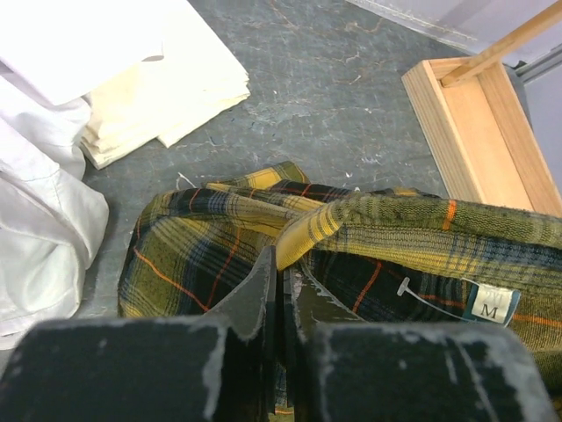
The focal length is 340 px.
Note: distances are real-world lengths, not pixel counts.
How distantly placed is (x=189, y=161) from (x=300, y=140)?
0.162m

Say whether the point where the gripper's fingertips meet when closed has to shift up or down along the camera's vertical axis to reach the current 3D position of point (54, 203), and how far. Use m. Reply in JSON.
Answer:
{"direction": "up", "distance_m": 0.024}

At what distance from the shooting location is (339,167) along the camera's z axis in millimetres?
505

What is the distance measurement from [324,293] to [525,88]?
989 millimetres

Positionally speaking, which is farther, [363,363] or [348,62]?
[348,62]

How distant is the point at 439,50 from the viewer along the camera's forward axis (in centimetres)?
68.3

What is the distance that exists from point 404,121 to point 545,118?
1.477 ft

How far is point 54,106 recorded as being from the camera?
0.291 m

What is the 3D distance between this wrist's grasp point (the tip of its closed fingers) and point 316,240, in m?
0.037

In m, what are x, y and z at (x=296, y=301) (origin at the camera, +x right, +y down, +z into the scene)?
(0.003, 0.024, 0.088)

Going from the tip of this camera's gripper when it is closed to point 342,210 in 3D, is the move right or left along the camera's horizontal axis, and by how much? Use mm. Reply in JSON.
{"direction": "right", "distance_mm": 21}

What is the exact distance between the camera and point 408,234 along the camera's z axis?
0.121 meters

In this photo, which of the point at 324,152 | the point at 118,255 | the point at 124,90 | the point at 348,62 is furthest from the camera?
the point at 348,62

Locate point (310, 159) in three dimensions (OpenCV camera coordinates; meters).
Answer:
(0.034, -0.072, 0.487)

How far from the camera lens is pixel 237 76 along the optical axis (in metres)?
0.450

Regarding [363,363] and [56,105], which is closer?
[363,363]

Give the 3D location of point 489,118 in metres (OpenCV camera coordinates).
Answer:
(0.415, -0.188, 0.694)

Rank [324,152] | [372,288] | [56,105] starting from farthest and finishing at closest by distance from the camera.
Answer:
[324,152] → [56,105] → [372,288]

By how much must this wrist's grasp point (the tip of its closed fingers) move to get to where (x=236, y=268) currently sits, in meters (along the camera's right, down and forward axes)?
(-0.028, 0.016, 0.059)

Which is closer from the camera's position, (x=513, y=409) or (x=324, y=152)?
(x=513, y=409)

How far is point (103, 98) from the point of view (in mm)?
367

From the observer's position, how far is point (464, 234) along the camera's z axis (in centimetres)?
12.3

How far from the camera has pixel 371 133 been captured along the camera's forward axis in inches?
21.56

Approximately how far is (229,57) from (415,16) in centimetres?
41.2

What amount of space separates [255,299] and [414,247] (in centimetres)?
6.4

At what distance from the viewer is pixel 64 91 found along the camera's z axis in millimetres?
283

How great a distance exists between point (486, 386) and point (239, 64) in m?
0.483
